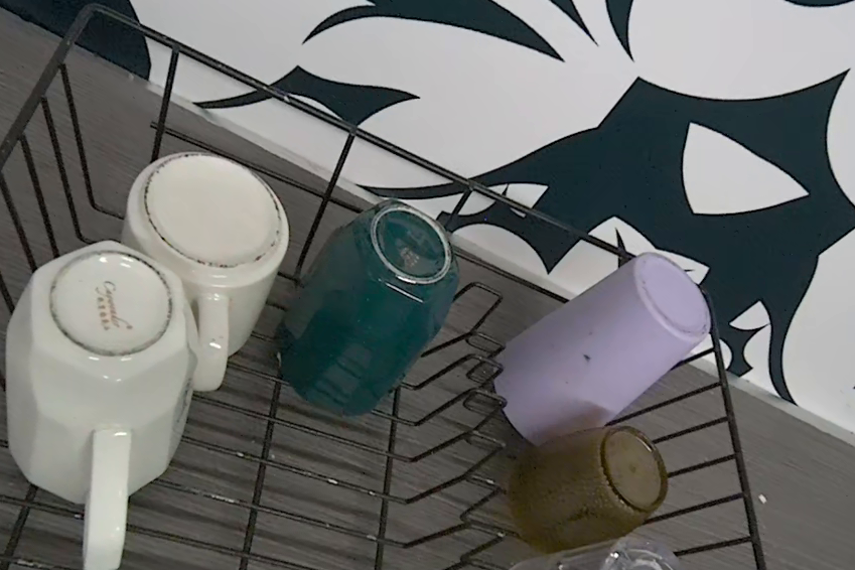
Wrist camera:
> Test: the teal mug at column 361, row 322 width greater than 2 inches?
yes
> Measure the lilac tumbler for me, longest side. (in inches) Roughly is fine.
6
> How far apart, point to point, are the lilac tumbler at column 602, row 347 and the white mug at column 206, row 226 in inches? Roughly is fine.
9
> How far away does the white mug at column 206, row 226 sit from the point where this was shot in inches? Roughly is fine.
13
> what length is the teal mug at column 361, row 322
(in inches) Roughly is fine.
5
